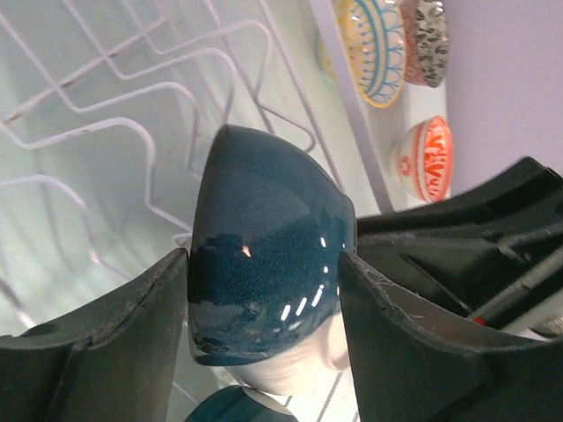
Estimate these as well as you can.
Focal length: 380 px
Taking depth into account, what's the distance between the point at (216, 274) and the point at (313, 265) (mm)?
Around 38 mm, point to point.
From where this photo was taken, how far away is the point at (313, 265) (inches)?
Maybe 5.8 in.
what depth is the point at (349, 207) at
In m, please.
I'd say 0.171 m.
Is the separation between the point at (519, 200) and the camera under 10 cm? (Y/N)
N
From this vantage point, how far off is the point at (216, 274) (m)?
Its depth is about 0.137 m.
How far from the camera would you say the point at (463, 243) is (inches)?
Maybe 7.8 in.
